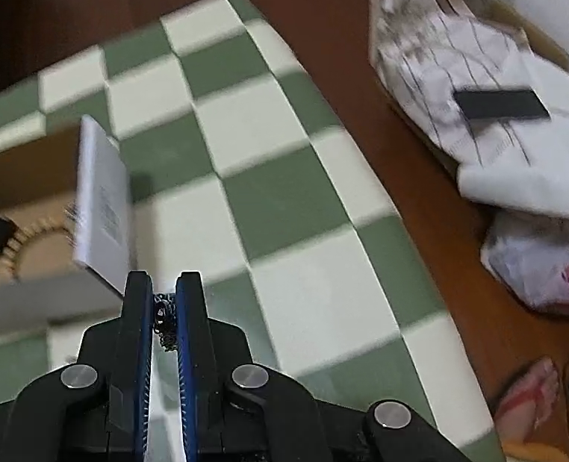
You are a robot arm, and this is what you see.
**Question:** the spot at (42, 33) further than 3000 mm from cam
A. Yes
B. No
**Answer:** B

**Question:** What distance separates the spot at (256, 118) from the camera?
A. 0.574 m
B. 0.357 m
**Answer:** B

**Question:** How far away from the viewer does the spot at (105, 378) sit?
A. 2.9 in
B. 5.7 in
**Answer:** A

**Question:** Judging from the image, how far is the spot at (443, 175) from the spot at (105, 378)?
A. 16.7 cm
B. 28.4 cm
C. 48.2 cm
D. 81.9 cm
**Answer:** D

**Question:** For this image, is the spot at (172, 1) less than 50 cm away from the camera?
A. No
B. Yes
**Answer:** A

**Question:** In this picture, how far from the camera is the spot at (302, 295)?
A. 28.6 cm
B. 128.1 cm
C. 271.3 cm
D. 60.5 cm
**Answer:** A

